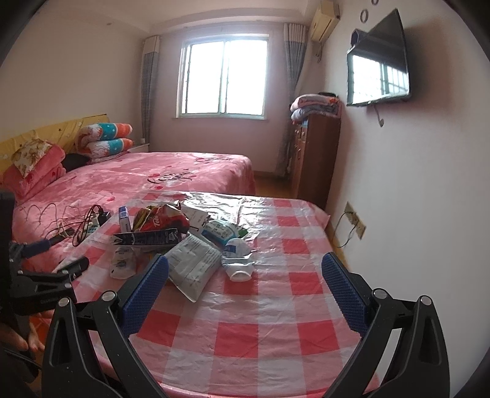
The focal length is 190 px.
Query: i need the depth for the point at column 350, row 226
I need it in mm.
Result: 1130
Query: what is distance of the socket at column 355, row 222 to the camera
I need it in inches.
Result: 41.8
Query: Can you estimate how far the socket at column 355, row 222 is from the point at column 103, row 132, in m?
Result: 2.536
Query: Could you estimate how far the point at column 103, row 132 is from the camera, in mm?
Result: 1568
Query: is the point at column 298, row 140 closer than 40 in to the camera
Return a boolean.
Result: false
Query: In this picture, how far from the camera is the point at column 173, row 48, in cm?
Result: 218.8
